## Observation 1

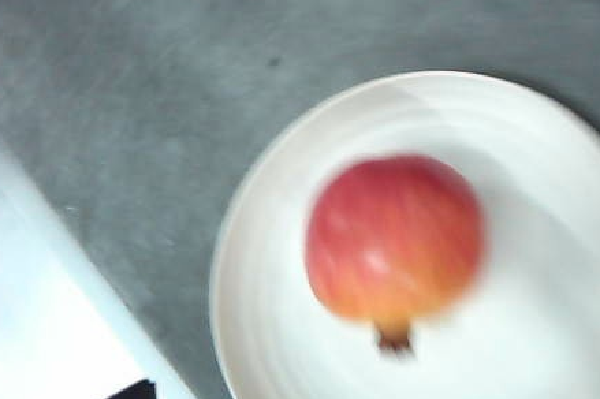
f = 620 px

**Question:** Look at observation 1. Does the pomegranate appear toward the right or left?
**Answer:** right

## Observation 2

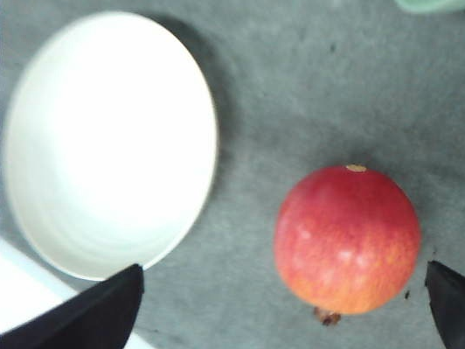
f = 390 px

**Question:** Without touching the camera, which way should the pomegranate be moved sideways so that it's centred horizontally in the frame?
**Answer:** left

